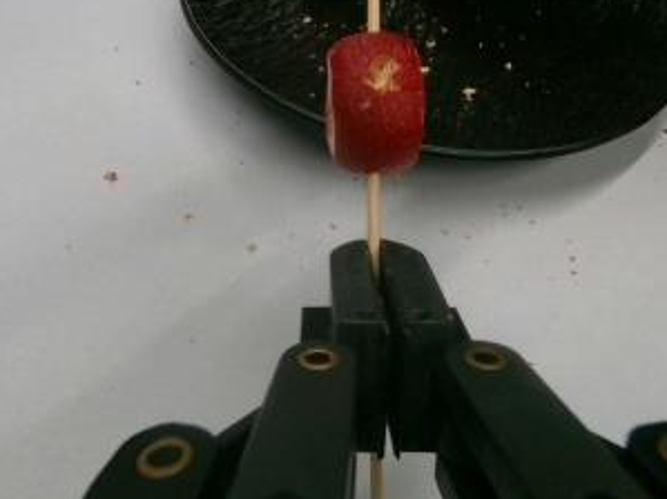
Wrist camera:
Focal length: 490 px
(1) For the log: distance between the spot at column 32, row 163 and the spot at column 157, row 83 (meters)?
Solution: Approximately 0.06 meters
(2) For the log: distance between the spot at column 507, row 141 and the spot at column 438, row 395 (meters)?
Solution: Approximately 0.11 meters
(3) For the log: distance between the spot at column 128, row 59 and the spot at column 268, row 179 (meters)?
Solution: Approximately 0.09 meters
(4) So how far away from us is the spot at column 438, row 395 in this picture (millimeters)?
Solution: Approximately 74 millimeters
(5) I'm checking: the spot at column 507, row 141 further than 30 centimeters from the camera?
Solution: No
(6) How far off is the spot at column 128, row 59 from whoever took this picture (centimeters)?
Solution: Approximately 20 centimeters
